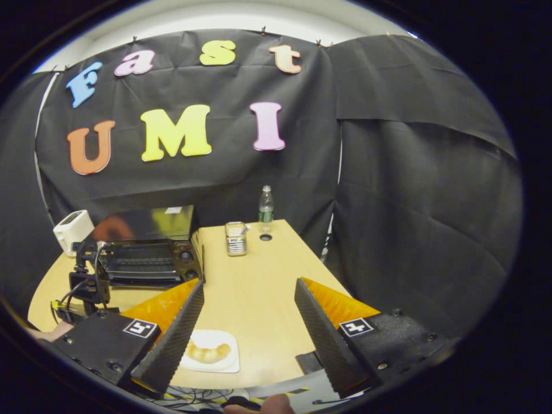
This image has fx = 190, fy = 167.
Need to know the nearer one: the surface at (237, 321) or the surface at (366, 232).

the surface at (237, 321)

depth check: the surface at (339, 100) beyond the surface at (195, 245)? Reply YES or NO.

YES

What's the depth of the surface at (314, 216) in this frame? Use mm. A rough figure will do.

approx. 1222 mm

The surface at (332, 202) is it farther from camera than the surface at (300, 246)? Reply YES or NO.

YES

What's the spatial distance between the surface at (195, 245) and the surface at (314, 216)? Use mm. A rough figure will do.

approx. 900 mm

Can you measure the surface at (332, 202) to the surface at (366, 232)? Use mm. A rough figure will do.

approx. 351 mm

